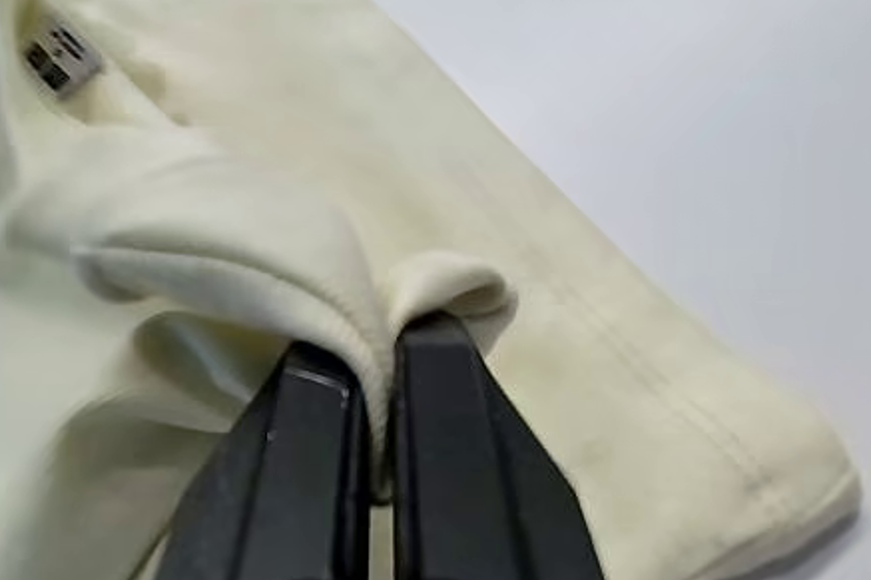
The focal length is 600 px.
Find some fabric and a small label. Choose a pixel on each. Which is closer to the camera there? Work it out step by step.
Fabric: at (230, 242), depth ~ 7.7 cm
Small label: at (54, 58), depth ~ 18.4 cm
Comparison: 7.7 < 18.4
Closer: fabric
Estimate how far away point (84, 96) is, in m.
0.18
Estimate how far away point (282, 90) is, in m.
0.18
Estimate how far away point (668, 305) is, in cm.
13.5
